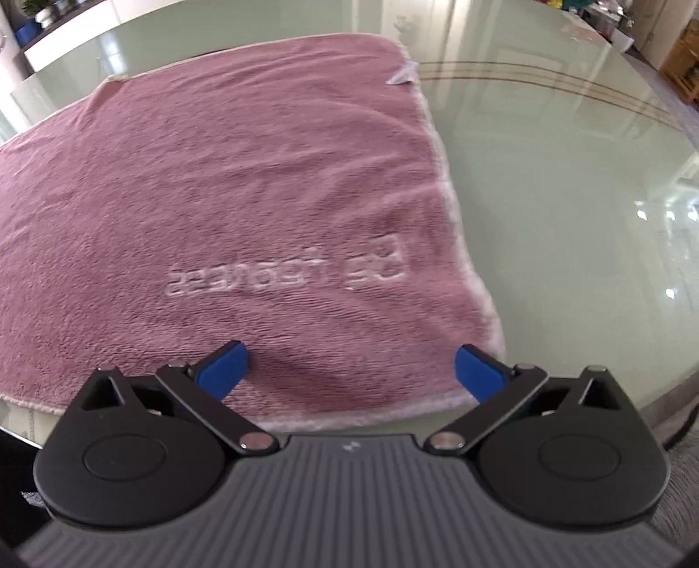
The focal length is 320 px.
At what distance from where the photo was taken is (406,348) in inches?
6.02

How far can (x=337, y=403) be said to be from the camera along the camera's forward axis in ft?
0.469

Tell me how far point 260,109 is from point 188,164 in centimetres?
6.9

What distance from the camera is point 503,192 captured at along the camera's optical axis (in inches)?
7.83

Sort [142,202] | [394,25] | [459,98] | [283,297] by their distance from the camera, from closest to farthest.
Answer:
[283,297], [142,202], [459,98], [394,25]

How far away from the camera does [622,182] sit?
215 mm

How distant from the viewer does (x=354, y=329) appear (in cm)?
15.7

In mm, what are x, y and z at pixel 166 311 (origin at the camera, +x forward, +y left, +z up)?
(158, 101, -21)

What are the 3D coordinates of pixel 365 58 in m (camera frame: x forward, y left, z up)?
(0.250, -0.013, 0.193)

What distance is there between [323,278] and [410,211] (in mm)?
63

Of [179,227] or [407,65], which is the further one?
[407,65]

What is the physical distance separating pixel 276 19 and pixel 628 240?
429 mm

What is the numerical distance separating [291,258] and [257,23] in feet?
1.065

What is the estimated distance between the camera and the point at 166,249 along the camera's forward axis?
174 mm

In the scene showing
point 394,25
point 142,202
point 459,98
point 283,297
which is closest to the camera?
point 283,297

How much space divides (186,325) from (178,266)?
36mm

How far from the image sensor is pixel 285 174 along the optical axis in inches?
7.65

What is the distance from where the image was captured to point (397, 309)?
16.1cm

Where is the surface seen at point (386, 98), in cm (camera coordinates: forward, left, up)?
(22.6, -2.7, 13.4)

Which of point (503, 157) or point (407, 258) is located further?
point (503, 157)

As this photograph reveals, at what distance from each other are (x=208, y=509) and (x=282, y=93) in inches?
10.37

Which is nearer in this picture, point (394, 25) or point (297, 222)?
point (297, 222)

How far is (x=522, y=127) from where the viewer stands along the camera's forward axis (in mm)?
229
